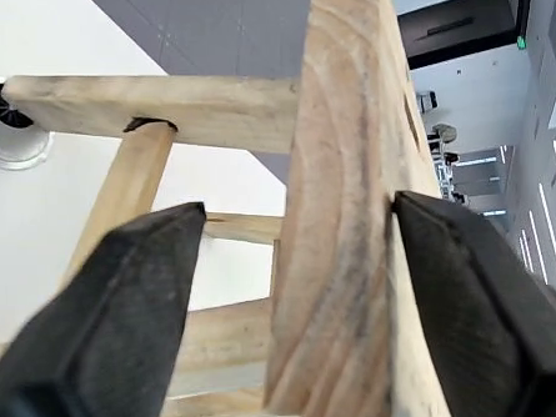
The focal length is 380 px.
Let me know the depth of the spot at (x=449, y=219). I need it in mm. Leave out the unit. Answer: 73
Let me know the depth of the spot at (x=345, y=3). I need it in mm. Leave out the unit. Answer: 115
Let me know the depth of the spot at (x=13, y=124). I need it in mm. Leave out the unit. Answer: 240
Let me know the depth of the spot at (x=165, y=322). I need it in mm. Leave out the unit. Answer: 75
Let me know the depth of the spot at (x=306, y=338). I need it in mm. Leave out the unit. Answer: 80
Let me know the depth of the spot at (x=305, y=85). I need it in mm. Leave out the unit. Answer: 106
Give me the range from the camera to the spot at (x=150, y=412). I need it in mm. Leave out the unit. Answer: 71
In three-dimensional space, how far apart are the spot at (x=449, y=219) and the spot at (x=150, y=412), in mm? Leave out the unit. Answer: 66
